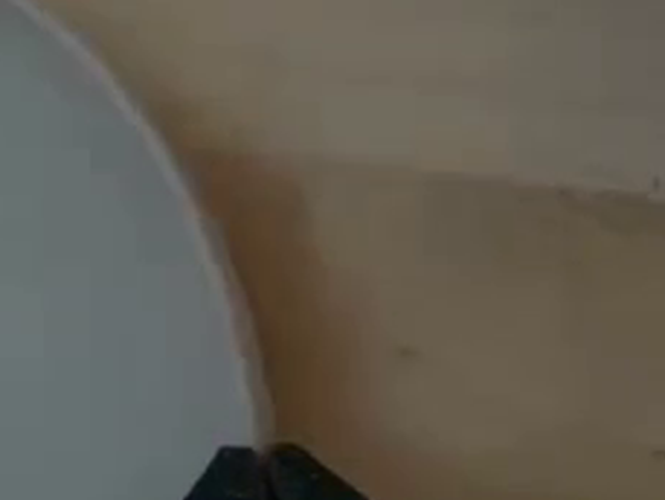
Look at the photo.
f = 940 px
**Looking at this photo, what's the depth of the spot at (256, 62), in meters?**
0.140

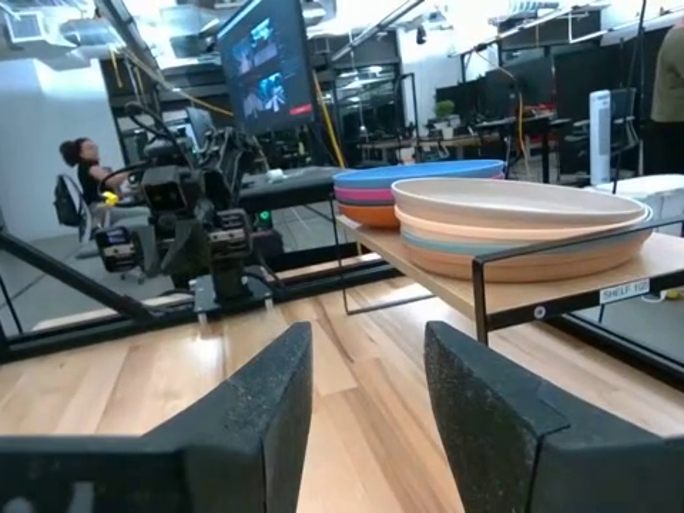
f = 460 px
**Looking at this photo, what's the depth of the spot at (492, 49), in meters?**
4.691

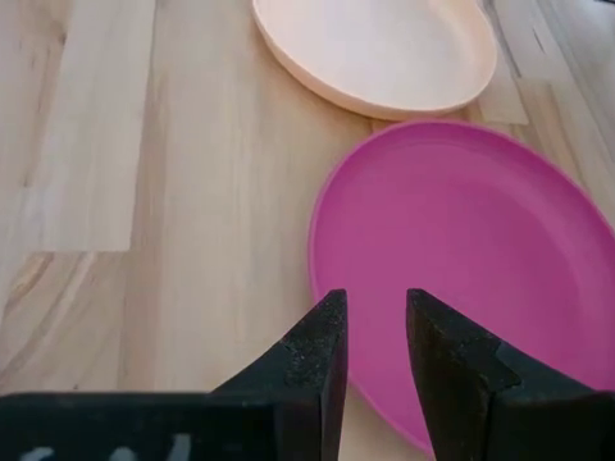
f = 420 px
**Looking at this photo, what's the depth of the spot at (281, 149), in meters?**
0.251

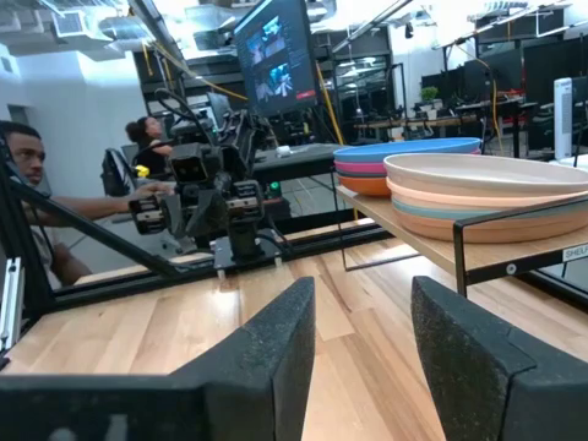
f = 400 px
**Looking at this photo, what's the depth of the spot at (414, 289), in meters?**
0.102

